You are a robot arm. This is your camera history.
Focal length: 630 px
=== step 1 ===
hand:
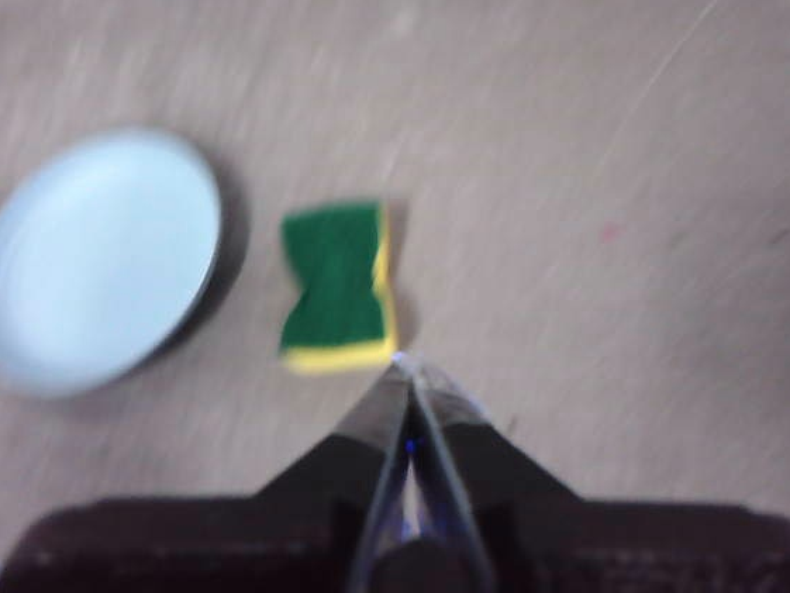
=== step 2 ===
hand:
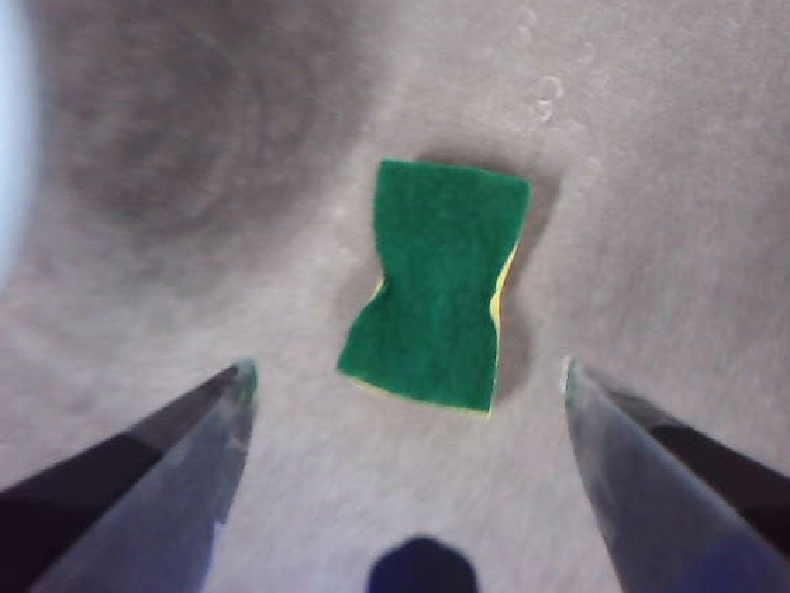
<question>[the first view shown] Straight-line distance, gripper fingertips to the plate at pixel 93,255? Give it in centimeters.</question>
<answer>41.1</answer>
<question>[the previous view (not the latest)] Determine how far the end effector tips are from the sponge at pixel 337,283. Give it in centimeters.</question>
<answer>24.8</answer>
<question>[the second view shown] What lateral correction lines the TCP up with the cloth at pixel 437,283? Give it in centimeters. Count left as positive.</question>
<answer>-1.1</answer>
